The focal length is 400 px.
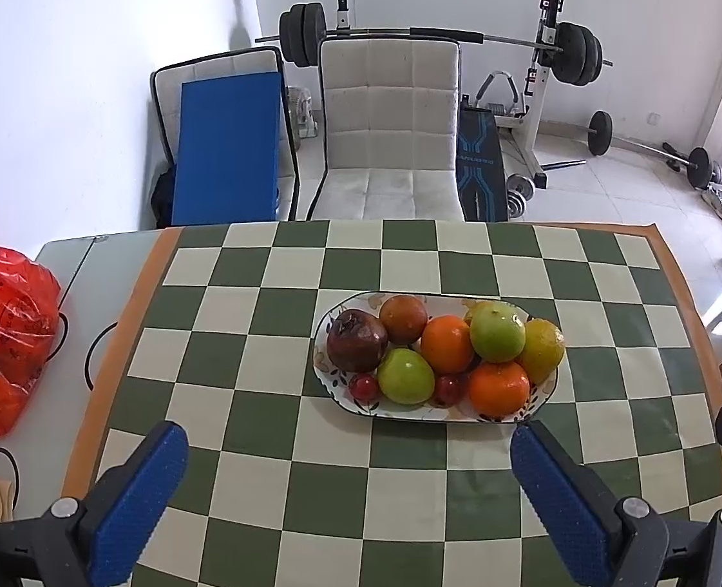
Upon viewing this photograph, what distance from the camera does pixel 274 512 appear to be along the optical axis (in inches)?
13.01

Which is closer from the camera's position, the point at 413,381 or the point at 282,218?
the point at 413,381

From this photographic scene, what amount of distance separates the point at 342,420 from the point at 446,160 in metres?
0.922

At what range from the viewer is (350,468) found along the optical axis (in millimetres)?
358

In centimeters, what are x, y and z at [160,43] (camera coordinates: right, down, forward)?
(-60.0, -77.3, 91.4)

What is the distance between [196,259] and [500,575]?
1.807 ft

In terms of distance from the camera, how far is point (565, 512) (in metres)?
0.070

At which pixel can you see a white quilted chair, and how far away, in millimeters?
(387, 126), 1055 millimeters

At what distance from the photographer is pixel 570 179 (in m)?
1.810

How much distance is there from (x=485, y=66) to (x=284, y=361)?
204.4cm

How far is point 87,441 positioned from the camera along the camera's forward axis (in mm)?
366

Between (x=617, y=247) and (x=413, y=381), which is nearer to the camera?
(x=413, y=381)

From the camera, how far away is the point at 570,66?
1.396 m

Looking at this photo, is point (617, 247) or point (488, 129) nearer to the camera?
point (617, 247)

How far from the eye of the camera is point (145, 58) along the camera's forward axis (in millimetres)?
860

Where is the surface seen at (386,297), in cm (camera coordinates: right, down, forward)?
(2.9, 0.4, 45.7)

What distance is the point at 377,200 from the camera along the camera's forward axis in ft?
3.468

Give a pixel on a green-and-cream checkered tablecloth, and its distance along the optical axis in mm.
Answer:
(408, 515), 328 mm

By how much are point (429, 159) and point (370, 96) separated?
0.254 m
